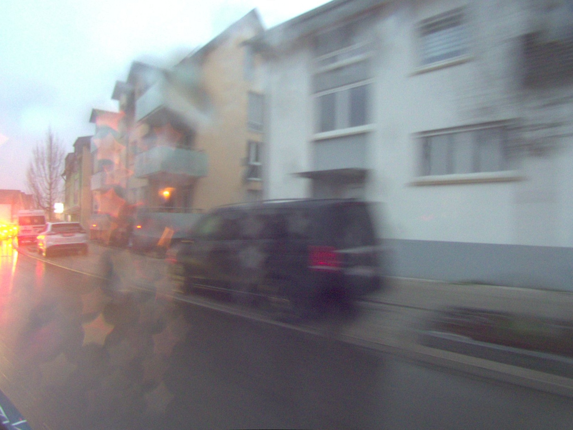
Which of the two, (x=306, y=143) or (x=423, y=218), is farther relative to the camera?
(x=306, y=143)

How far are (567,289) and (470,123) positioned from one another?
12.7ft

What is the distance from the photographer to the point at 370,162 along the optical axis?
10.0m

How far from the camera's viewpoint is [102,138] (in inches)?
949

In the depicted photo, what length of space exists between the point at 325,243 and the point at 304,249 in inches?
13.2

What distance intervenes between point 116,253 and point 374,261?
1723cm

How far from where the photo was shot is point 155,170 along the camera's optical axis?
15.5m

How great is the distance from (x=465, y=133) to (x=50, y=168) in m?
22.6

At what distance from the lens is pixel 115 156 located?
24206mm

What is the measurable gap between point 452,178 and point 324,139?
12.6 feet

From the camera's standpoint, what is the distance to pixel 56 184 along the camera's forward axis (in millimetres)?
21657

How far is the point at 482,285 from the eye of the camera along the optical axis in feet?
26.6

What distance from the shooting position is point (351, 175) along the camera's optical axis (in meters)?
10.4

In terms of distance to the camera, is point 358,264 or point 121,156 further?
point 121,156

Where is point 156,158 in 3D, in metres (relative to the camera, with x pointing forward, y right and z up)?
(15.36, -5.65, 2.37)

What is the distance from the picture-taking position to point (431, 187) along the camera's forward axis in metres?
8.91

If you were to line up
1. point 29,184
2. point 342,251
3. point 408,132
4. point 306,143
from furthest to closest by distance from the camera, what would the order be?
point 29,184 → point 306,143 → point 408,132 → point 342,251

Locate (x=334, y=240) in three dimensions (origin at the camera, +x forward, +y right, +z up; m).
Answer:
(5.05, 0.67, -0.35)

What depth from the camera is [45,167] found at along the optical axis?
21.4 meters

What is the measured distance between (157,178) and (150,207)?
215 cm

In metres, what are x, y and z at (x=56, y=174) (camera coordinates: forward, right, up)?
(21.88, -14.45, 2.48)

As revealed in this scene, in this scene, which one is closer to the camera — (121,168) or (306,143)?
(306,143)

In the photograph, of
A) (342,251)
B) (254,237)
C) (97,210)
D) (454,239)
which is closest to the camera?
(342,251)
